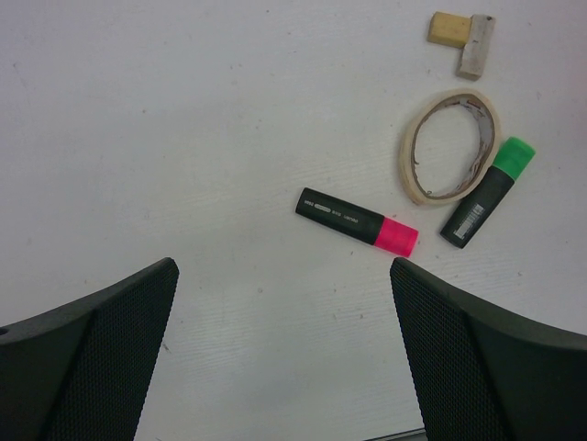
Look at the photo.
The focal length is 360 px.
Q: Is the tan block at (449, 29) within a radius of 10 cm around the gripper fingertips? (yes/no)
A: No.
